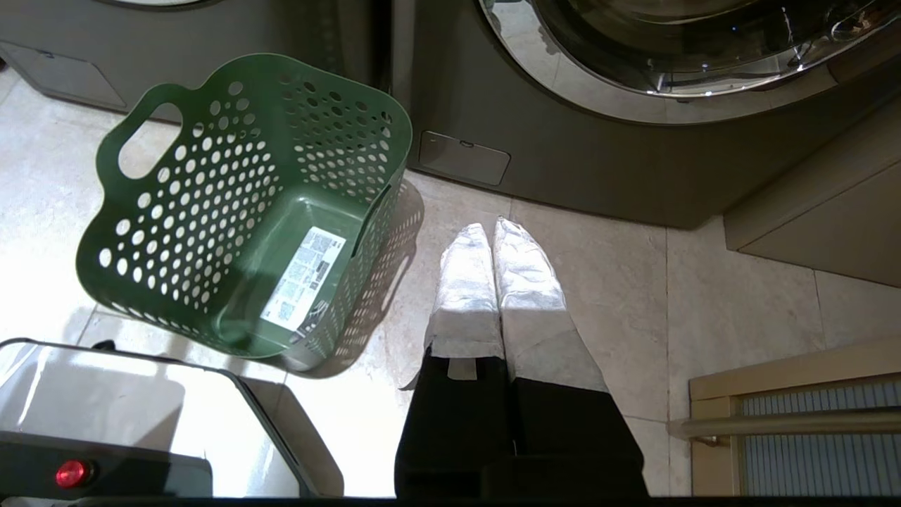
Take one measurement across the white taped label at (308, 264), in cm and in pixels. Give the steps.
True size ~ 19.3 cm
Edge pixels: (283, 327), (322, 230)
Size in pixels = sqrt((322 - 283)**2 + (327 - 230)**2) = 105 px
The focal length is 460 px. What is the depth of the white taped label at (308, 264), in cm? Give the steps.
Depth = focal length * true size / size in pixels = 460 * 19.3 / 105 = 84.6 cm
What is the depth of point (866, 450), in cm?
51.2
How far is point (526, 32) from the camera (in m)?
0.566
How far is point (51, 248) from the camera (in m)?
0.815
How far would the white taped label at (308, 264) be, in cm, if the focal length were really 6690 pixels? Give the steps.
Depth = focal length * true size / size in pixels = 6690 * 19.3 / 105 = 1229.7 cm
